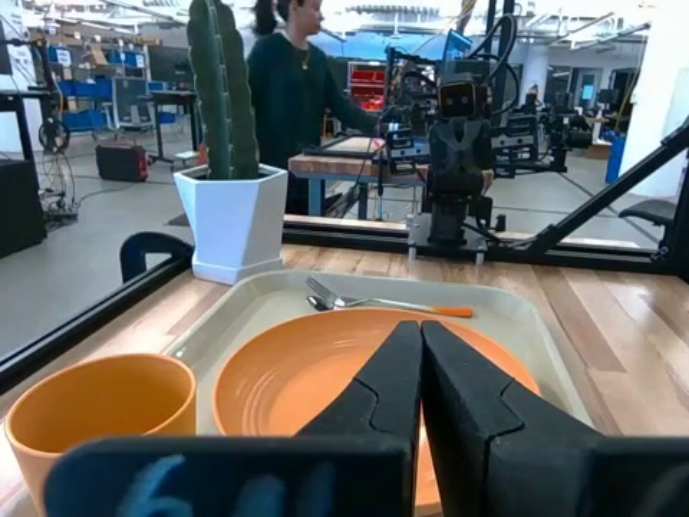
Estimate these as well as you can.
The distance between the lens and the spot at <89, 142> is 5806 mm.
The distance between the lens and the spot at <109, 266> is 3106 mm.
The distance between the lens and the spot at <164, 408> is 262 mm.
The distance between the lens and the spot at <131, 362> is 261 mm.
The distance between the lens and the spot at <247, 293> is 570 mm.
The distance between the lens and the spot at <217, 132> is 596 mm.
